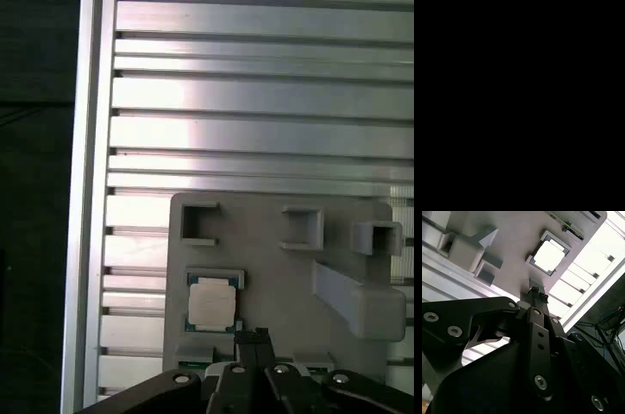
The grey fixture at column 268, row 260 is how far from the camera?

329 mm

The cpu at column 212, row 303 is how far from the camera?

317 mm

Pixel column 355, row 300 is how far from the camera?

194 mm

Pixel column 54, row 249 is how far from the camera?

1228 mm

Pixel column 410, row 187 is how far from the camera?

328 mm

